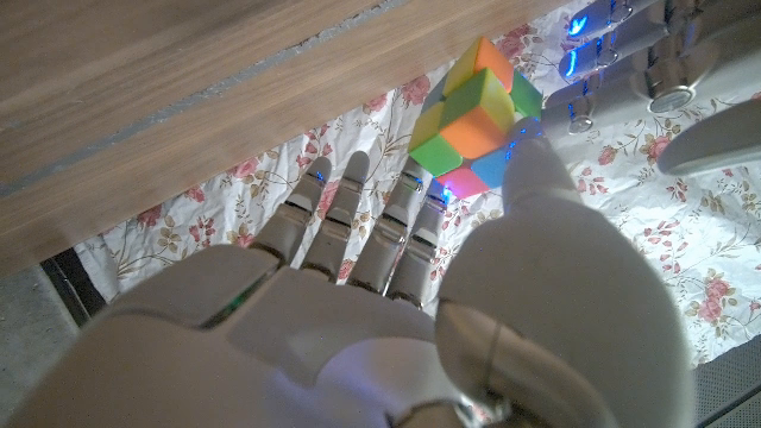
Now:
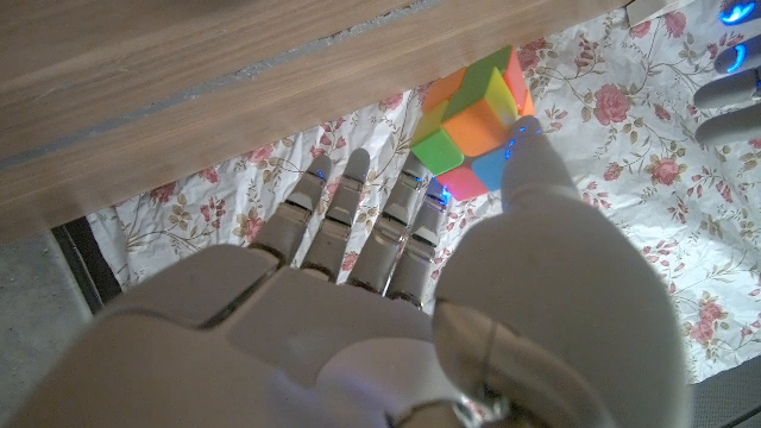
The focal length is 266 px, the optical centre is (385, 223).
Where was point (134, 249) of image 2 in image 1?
[126, 275]
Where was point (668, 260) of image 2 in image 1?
[671, 241]
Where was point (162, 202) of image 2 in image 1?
[149, 226]
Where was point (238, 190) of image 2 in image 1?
[226, 207]
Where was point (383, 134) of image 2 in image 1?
[369, 138]
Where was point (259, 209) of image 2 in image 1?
[249, 225]
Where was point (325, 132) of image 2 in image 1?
[310, 140]
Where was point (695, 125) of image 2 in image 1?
[688, 100]
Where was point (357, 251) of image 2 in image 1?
[353, 257]
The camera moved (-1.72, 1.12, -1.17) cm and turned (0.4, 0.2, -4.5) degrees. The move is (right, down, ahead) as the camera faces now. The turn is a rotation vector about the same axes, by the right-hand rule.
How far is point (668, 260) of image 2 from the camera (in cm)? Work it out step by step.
Same point in image 1: (671, 241)
Lens distortion: small
Corrected for the turn = (671, 241) rotated by (-0.4, -0.2, 4.5) degrees = (667, 265)
Parallax in y = 265 - 260 = 5 px, too small to triangulate
Depth ≈ 57.1 cm
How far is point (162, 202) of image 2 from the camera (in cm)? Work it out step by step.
Same point in image 1: (149, 226)
Lens distortion: small
Corrected for the turn = (149, 226) rotated by (-0.4, -0.2, 4.5) degrees = (148, 209)
Parallax in x = 148 - 162 = -14 px
Pixels from centre = 148 - 385 = -237 px
Depth = (focal length * move right - pixels from centre * move ahead) / parallax = (266 * (-1.72) - (-237) * (-1.17)) / (-14) = (-457.52 - 277.29) / (-14) = -734.81 / (-14) = 52.5 cm
